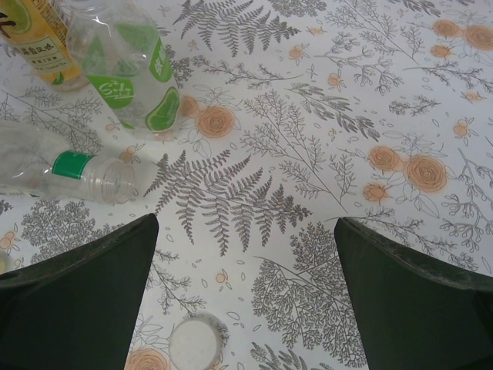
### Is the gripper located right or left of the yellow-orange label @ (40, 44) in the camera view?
Right.

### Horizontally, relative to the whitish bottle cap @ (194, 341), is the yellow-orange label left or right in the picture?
Left.

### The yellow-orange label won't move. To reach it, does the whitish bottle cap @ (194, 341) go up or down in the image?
Up.

